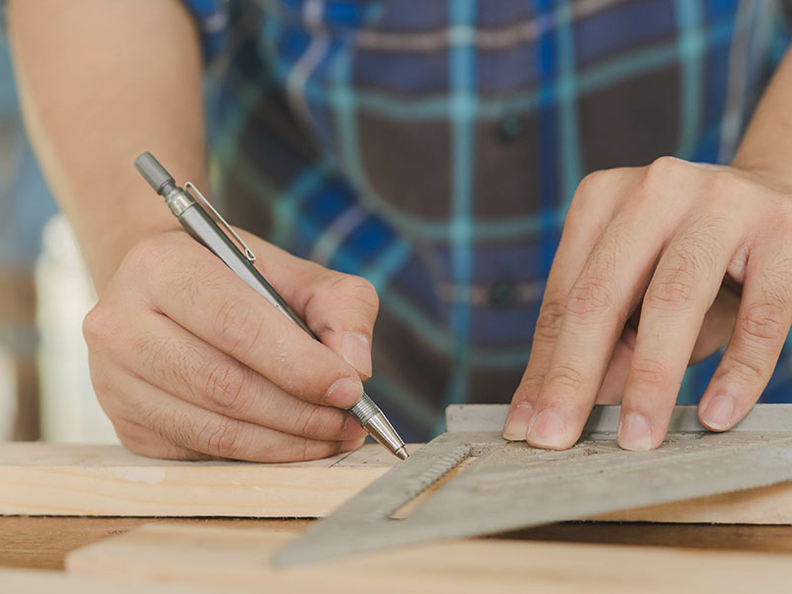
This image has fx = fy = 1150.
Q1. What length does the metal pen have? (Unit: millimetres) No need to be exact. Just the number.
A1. 136

